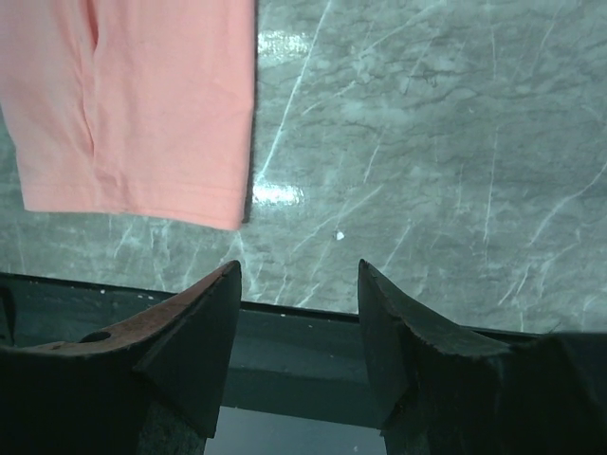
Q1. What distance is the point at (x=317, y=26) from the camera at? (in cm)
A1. 26.7 cm

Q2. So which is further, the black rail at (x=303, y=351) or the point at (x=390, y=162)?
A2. The black rail at (x=303, y=351)

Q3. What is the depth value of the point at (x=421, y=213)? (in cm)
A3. 29.7 cm

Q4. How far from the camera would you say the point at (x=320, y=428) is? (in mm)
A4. 377 mm

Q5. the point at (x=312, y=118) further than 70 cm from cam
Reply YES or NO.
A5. NO

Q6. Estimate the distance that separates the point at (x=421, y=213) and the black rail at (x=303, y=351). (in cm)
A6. 16.7 cm

